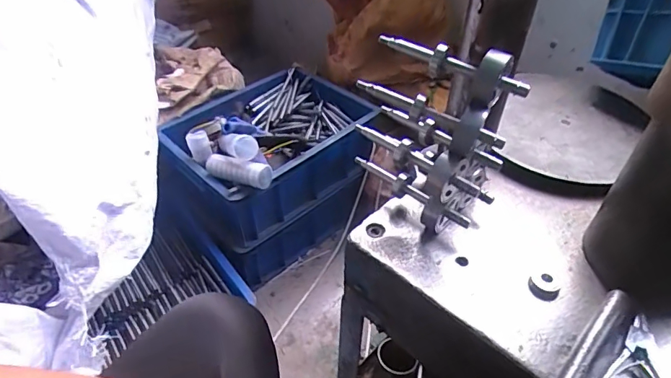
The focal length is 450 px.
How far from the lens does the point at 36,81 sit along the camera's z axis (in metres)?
0.812

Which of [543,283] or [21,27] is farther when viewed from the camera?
[21,27]

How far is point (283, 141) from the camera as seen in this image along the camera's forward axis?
872mm

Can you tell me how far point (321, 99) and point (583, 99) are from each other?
0.565 metres

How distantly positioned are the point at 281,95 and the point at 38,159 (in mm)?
545

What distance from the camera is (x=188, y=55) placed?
42.90 inches

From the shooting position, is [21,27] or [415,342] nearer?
[415,342]

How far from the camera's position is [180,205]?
1002 millimetres

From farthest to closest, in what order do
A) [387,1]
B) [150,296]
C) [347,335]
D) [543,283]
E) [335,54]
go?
[335,54] → [387,1] → [150,296] → [347,335] → [543,283]

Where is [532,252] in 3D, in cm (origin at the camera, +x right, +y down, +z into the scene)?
(22.2, 7.2, 50.8)

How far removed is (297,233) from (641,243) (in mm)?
689

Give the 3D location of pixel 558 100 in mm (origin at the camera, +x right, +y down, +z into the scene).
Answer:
(344, -137, 696)

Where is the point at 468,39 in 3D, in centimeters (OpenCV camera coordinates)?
(14.0, -15.8, 47.5)

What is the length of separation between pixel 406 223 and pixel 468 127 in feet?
0.494

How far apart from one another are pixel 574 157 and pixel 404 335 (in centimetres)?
32.5

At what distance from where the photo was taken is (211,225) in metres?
0.970

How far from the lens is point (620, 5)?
0.652 m

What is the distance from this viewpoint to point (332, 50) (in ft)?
4.131

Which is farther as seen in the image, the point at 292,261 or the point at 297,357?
the point at 292,261

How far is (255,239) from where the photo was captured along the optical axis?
0.904m

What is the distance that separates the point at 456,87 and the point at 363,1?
700 mm

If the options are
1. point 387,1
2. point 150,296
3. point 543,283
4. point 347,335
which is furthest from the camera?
point 387,1

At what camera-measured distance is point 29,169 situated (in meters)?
0.946
